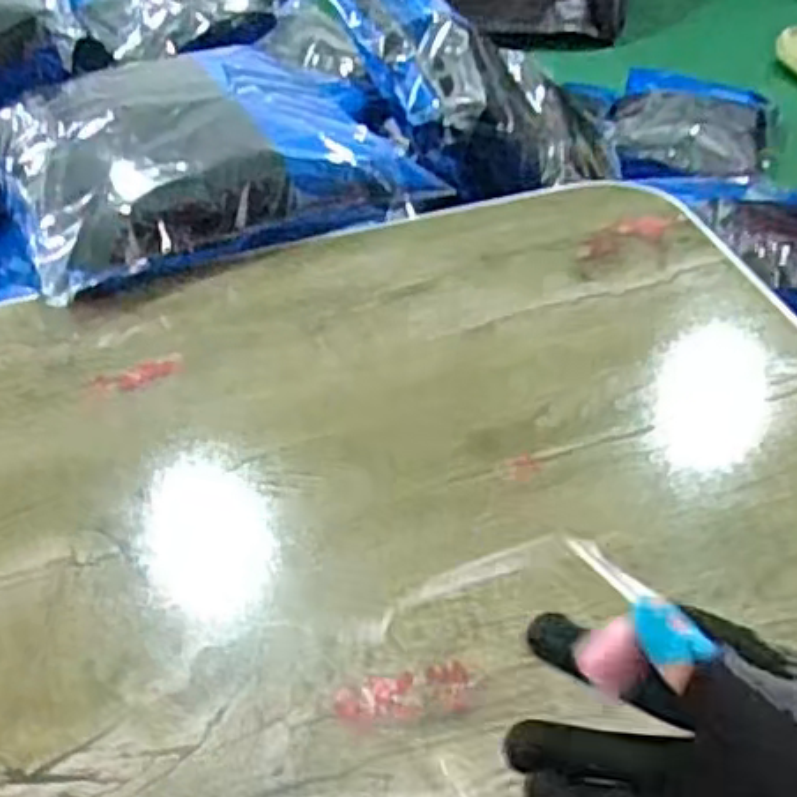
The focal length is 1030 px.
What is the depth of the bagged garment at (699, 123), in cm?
151.6
